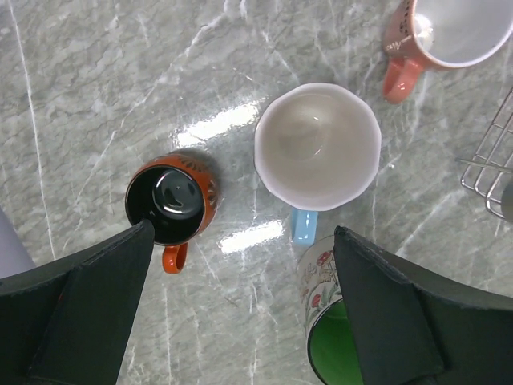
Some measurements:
If a grasp were aimed at the exact centre of this view, on which side of the small pinkish-orange mug located at (x=437, y=33) would the gripper close, right or left?
=> left
To get the light blue mug located at (x=317, y=147) closer to the gripper, should someone slide it right or left in the camera image?
=> left
Would pushing the small pinkish-orange mug located at (x=437, y=33) to the left, as seen from the camera, move it toward the orange-red mug located at (x=170, y=204)?
=> yes
Viewing this photo on a small screen that starts at the top and scrolls down, which of the light blue mug located at (x=317, y=147) or the small pinkish-orange mug located at (x=437, y=33) comes into view last?
=> the light blue mug
Imagine a barrier running down the left edge of the frame. Which would be nearer to it sideways, the orange-red mug located at (x=170, y=204) or the light blue mug located at (x=317, y=147)?
=> the orange-red mug
